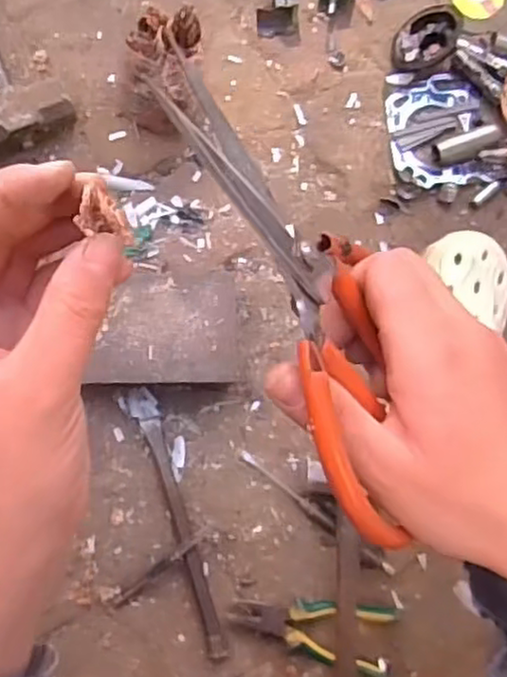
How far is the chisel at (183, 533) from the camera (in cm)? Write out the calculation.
Endpoints: (133, 388), (227, 656)
Physical span ≈ 32.3 cm
Apparent span = √((227 - 133)² + (656 - 388)²) = 284 px
Focal length ≈ 680 px
Distance from the camera = focal length · physical span / apparent span = 680 · 32.3 / 284 = 77.3 cm
